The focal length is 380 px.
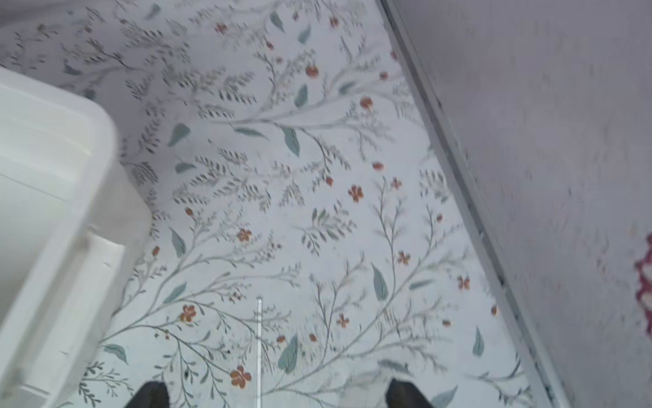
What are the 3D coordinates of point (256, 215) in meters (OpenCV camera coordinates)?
(-0.076, 0.011, 0.398)

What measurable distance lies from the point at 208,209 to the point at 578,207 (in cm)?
34.4

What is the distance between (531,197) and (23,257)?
51.9cm

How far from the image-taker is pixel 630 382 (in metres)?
0.362

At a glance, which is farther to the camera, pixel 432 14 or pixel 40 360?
pixel 432 14

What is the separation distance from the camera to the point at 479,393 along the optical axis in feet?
1.246

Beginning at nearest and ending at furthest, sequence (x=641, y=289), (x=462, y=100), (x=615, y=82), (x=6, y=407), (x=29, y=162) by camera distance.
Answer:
(x=6, y=407) < (x=615, y=82) < (x=641, y=289) < (x=29, y=162) < (x=462, y=100)

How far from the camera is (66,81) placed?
0.410 metres

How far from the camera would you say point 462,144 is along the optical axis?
467 millimetres

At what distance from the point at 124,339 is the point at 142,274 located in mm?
59

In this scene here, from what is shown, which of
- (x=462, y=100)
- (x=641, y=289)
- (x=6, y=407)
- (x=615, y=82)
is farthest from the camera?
(x=462, y=100)

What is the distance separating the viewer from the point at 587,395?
0.406 meters

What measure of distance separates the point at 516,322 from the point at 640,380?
0.093 metres

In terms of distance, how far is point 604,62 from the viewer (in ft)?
0.977

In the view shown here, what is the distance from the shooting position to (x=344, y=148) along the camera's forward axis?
16.88 inches

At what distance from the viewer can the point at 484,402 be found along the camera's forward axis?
37.8 centimetres

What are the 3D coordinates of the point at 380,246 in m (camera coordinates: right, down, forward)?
(0.053, 0.040, 0.405)

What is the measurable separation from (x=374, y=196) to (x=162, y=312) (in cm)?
24.4

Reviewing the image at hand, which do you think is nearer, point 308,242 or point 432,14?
point 308,242

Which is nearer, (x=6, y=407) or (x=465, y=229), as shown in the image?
(x=6, y=407)

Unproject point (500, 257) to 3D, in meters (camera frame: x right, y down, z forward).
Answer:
(0.183, 0.052, 0.436)

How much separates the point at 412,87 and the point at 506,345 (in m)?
0.272

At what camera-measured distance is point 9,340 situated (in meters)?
0.186
